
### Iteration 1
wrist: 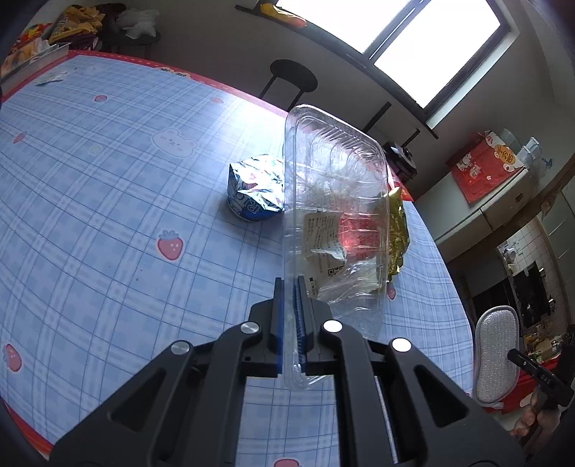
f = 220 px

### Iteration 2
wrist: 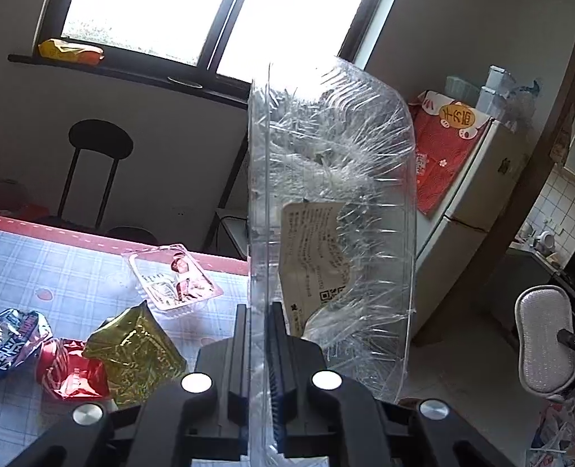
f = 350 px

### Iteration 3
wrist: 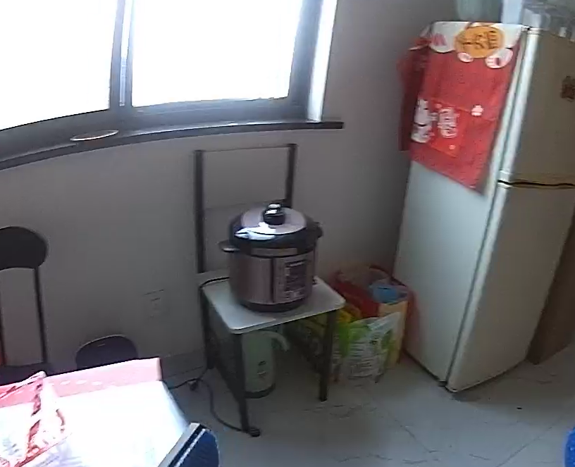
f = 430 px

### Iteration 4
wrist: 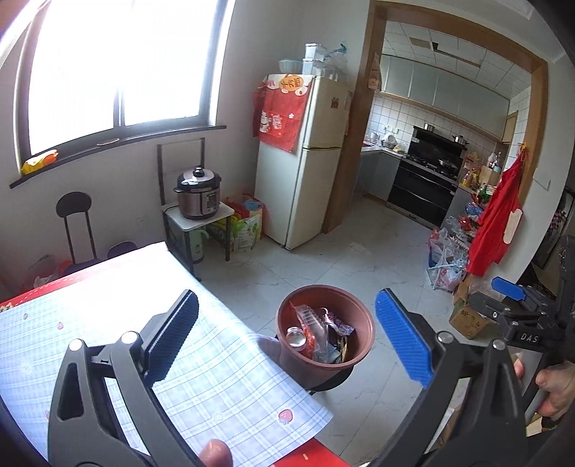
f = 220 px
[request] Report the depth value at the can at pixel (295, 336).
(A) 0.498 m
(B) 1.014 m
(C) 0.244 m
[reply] A
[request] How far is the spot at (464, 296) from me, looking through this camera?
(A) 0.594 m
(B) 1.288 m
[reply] B
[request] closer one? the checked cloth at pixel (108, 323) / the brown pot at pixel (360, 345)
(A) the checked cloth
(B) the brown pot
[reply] A
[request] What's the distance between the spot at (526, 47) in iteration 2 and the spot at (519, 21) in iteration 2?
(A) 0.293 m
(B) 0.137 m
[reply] A
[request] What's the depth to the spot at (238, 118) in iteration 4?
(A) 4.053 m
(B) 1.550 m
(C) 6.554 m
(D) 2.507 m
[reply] B
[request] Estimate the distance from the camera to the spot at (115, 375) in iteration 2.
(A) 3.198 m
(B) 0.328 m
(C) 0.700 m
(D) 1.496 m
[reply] B
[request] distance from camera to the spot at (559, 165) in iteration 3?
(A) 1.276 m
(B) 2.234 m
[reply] A
